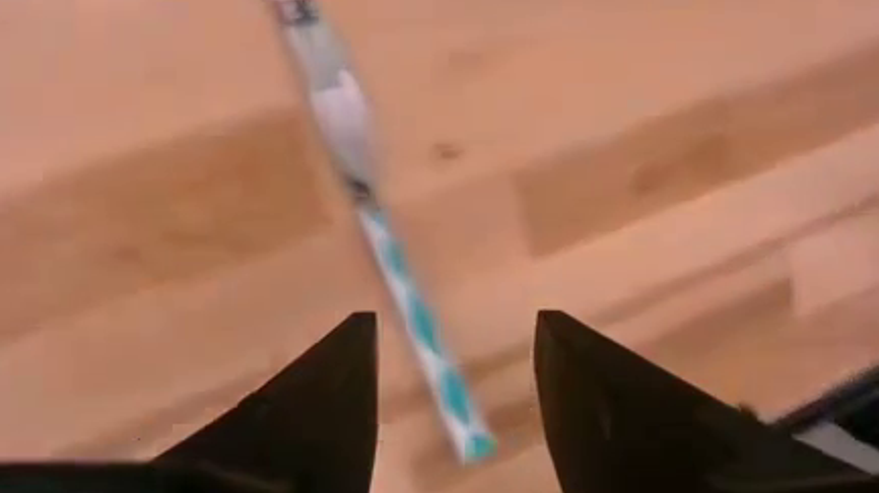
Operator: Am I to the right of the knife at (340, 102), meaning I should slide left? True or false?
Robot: True.
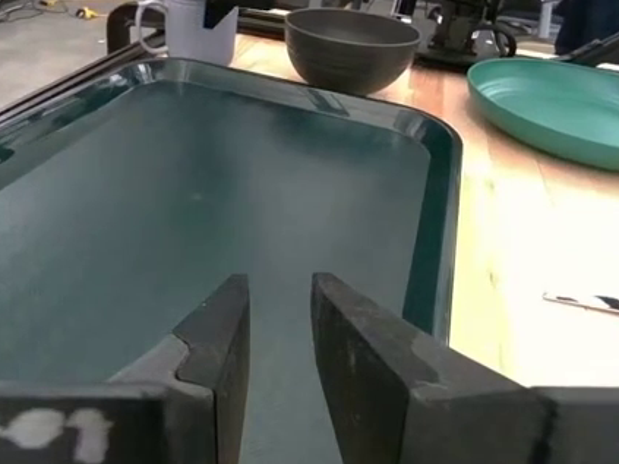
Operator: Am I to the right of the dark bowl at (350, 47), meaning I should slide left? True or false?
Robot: False.
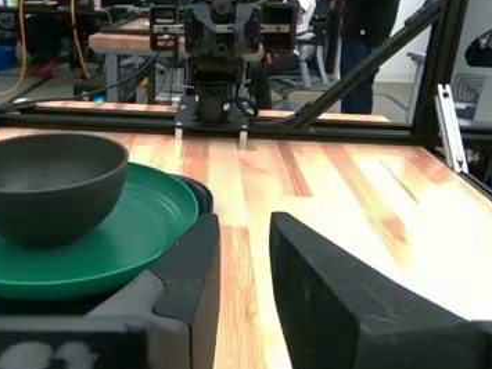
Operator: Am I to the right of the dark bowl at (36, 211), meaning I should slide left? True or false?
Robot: True.
